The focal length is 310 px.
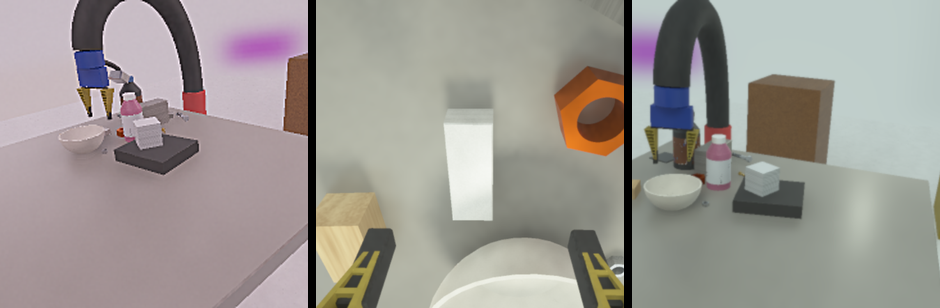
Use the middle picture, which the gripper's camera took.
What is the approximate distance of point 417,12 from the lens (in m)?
0.123

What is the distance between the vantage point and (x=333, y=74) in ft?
0.460

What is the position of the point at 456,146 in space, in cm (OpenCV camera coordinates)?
(-0.6, -0.4, 13.8)

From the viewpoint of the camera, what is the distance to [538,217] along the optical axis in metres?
0.180

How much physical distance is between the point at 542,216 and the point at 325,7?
0.148 metres

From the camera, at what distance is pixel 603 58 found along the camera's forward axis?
12.7 centimetres

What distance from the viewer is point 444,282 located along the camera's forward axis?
16.4 centimetres

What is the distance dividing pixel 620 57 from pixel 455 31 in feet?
0.230

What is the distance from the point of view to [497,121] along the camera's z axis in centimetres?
14.7

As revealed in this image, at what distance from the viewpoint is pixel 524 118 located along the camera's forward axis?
145 millimetres

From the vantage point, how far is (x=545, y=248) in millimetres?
155

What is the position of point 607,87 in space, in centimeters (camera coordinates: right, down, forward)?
(5.3, -2.6, 11.7)

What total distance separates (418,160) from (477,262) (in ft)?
0.198

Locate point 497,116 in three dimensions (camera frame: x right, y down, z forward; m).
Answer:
(0.013, -0.018, 0.146)

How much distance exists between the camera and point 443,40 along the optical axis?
128 mm
